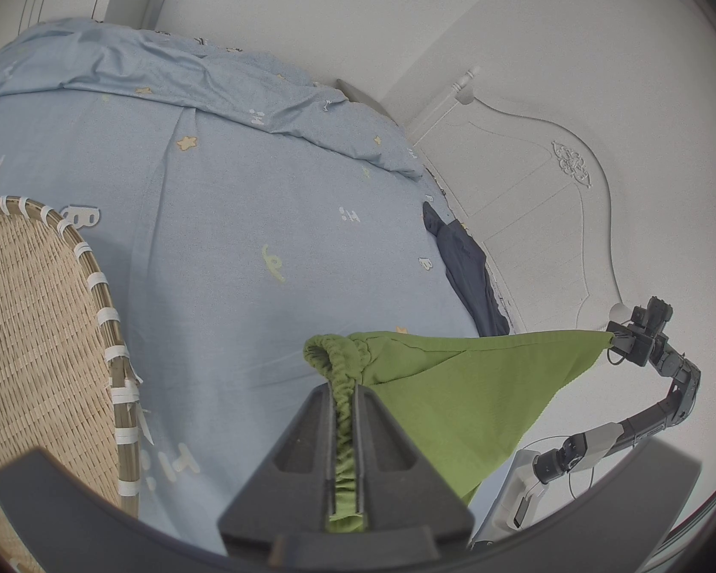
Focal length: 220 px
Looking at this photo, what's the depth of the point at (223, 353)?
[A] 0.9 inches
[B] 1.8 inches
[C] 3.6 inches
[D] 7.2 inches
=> D
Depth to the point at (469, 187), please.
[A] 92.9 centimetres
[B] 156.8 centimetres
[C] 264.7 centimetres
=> A
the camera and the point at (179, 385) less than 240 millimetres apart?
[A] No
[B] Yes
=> B
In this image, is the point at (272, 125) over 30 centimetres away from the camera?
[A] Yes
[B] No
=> A
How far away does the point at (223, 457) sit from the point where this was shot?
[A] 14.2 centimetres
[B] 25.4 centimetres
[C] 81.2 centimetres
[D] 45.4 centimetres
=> A
